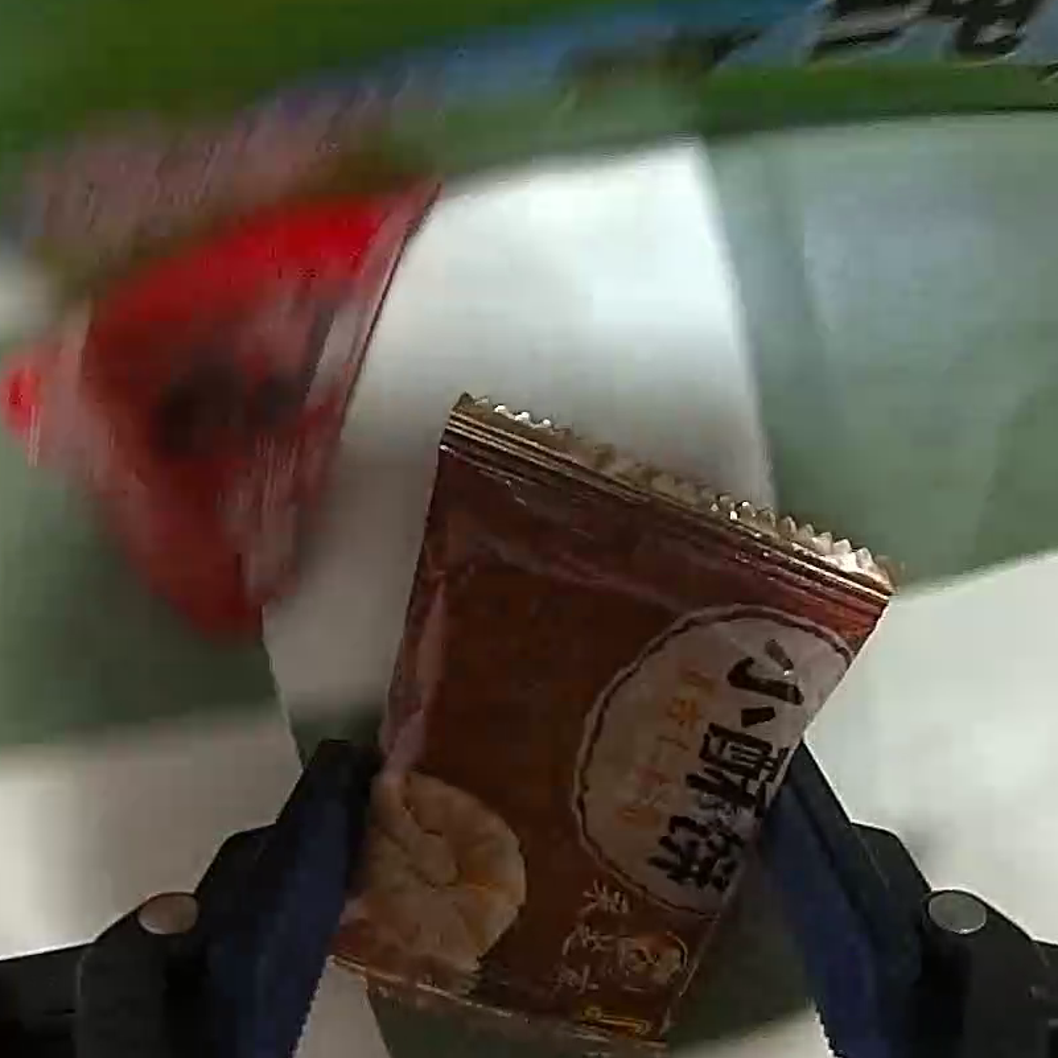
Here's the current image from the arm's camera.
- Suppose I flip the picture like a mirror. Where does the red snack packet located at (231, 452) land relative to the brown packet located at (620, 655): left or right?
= right
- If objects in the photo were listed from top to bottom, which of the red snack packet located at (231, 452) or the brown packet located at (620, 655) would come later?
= the brown packet
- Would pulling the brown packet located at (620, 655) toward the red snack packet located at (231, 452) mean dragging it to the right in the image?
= no
